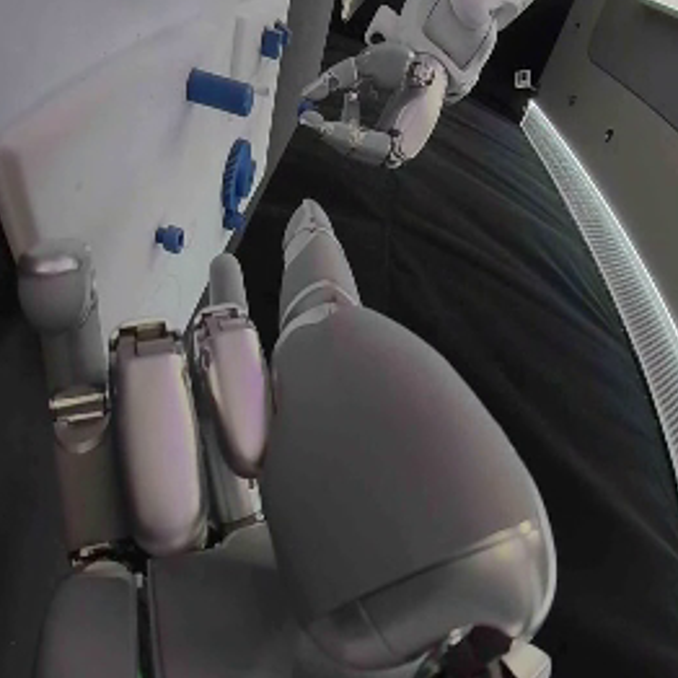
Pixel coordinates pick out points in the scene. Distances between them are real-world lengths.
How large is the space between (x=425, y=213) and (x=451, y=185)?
0.403 meters

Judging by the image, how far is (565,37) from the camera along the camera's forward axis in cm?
258.1

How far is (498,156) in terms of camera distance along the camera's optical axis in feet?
7.435

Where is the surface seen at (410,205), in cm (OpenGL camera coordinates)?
(28.1, 41.5, -130.6)

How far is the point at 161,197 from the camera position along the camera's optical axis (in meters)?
0.177

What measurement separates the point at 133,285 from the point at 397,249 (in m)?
1.005

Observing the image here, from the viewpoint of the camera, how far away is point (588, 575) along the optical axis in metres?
0.684

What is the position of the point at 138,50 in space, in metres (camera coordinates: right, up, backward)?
(-0.093, 0.107, -0.123)

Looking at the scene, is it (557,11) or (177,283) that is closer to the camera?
(177,283)

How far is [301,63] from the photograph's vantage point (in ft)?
1.704

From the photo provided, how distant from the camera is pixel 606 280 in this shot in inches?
66.91

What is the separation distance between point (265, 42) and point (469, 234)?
1.254 meters

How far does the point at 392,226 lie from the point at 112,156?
1.118 m

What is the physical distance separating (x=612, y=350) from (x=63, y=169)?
1.797m

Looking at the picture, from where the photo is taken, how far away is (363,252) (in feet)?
3.381

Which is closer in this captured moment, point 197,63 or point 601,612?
point 197,63

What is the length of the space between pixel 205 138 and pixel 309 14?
0.380m

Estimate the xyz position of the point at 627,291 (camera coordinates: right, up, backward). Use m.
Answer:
(1.593, 0.184, -1.536)

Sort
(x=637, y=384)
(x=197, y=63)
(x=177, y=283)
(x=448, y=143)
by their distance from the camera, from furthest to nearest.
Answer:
1. (x=448, y=143)
2. (x=637, y=384)
3. (x=177, y=283)
4. (x=197, y=63)

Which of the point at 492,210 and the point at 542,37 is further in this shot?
the point at 542,37

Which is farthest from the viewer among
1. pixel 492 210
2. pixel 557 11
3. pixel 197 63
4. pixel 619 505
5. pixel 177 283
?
pixel 557 11

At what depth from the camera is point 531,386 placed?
0.977 metres

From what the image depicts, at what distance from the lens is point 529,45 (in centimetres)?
280.4
